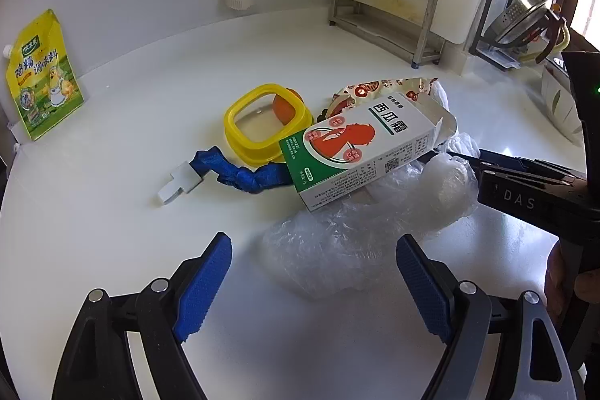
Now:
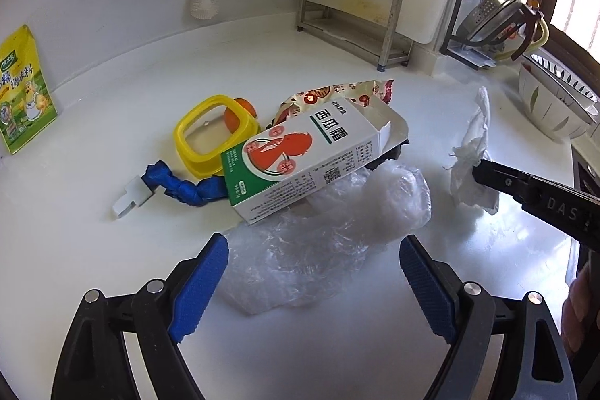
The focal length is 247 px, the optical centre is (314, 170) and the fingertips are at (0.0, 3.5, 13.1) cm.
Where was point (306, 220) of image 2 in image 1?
[368, 207]
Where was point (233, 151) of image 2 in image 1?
[293, 139]
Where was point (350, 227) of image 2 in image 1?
[411, 213]
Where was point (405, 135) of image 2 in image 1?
[453, 131]
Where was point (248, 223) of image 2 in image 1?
[309, 210]
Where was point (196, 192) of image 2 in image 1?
[253, 178]
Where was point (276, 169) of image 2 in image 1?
[342, 157]
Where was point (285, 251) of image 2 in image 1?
[348, 236]
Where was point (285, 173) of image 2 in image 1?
[351, 161]
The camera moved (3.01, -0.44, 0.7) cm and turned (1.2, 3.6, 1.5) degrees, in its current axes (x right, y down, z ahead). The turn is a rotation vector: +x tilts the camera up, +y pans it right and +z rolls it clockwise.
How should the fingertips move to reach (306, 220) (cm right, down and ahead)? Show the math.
In image 1: (368, 207)
Lens distortion: small
With the camera's turn undone = (368, 207) rotated by (-1.2, -3.6, -1.5) degrees = (353, 211)
Parallax in x = 353 − 306 = 47 px
Pixels from centre = 353 − 314 = 39 px
Depth = (focal length × move right − pixels from centre × move ahead) / parallax = (247 × 3.01 − 39 × 0.7) / 47 = (743.47 − 27.3) / 47 = 716.17 / 47 = 15.2 cm
Right of the camera = (x − centre x) × depth / focal length = (306 − 314) × 15.2 / 247 = -0.5 cm
Down from the camera = (y − centre y) × depth / focal length = (220 − 170) × 15.2 / 247 = 3.1 cm
Offset = (right, down, depth) − fingertips = (-0.5, 3.1, 15.2) − (0.0, 3.5, 13.1) = (-0.5, -0.4, 2.1) cm
Would the fingertips close on that exact spot? no
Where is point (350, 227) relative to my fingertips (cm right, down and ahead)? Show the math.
In image 1: (411, 213)
Lens distortion: too large to triangulate
Depth ≈ 13.9 cm
Right of the camera = (x − centre x) × depth / focal length = (350 − 314) × 13.9 / 247 = 2.0 cm
Down from the camera = (y − centre y) × depth / focal length = (227 − 170) × 13.9 / 247 = 3.2 cm
Offset = (right, down, depth) − fingertips = (2.0, 3.2, 13.9) − (0.0, 3.5, 13.1) = (2.0, -0.3, 0.8) cm
Would the fingertips close on that exact spot? maybe
